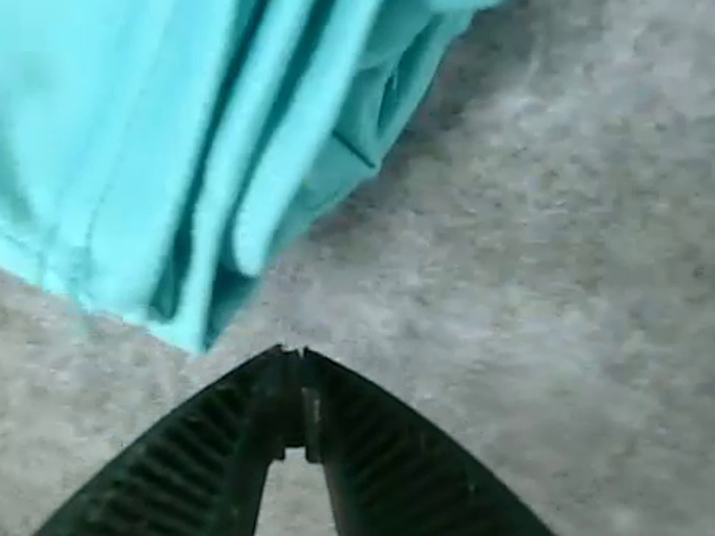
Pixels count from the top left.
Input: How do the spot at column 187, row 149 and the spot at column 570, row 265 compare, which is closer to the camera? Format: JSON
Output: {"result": "spot at column 187, row 149"}
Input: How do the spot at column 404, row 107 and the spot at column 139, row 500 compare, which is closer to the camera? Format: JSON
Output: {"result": "spot at column 139, row 500"}
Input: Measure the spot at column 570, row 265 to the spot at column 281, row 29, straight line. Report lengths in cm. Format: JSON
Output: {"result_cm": 7.2}
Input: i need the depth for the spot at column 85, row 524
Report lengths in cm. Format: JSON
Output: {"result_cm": 8.8}
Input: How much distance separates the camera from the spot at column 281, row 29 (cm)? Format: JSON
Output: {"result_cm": 9.1}
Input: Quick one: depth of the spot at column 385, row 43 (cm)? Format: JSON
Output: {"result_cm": 9.8}
